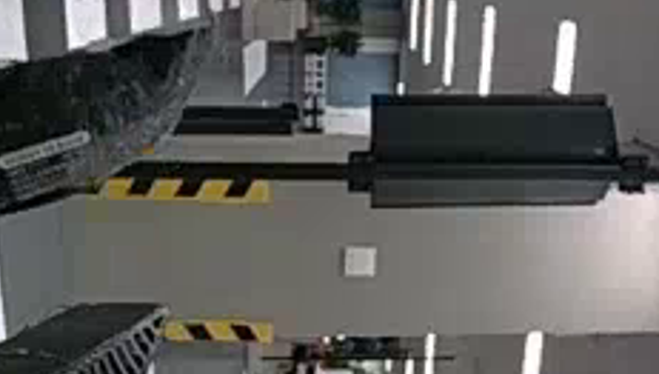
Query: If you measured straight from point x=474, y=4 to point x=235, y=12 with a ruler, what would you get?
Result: approx 2.90 m
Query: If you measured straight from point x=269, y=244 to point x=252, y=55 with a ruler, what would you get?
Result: approx 4.79 m
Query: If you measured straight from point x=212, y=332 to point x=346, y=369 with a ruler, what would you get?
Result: approx 6.79 m
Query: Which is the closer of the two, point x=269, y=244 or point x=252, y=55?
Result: Point x=269, y=244 is closer to the camera.
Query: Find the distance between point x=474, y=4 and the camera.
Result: It's roughly 7.04 m from the lens.
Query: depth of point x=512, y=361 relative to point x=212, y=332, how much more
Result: Roughly 2.65 m farther from the camera.
